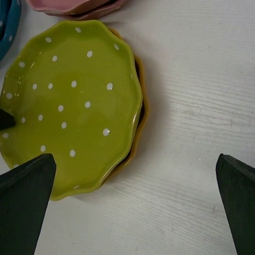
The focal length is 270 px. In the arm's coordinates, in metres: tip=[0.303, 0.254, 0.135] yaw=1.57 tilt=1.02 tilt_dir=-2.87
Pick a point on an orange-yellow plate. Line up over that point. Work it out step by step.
Orange-yellow plate: at (141, 113)
Where the gripper would land: (189, 156)
Offset right in the image ≈ -0.043 m
Offset up in the image ≈ 0.044 m
Image right, in the arm's axes = (cos(yaw), sin(yaw)) = (cos(1.57), sin(1.57)) = (0.001, 1.000)
Image up, in the arm's axes = (-sin(yaw), cos(yaw)) = (-1.000, 0.001)
Move = offset right · image right + offset up · image up = -0.043 · (0.001, 1.000) + 0.044 · (-1.000, 0.001) = (-0.044, -0.043) m
Goal = tip + move = (0.303, 0.254) + (-0.044, -0.043) = (0.259, 0.211) m
Length of the move = √((-0.044)² + (-0.043)²) = 0.062 m
Lined up already (within 0.02 m)? 0.062 ≥ 0.02, so no
